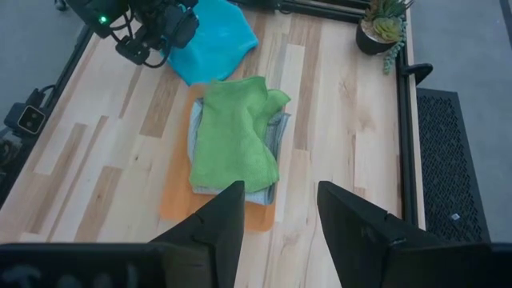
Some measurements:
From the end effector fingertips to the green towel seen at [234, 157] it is 32.7 cm.
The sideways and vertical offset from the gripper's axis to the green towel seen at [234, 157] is 5.0 cm left and 11.5 cm down.
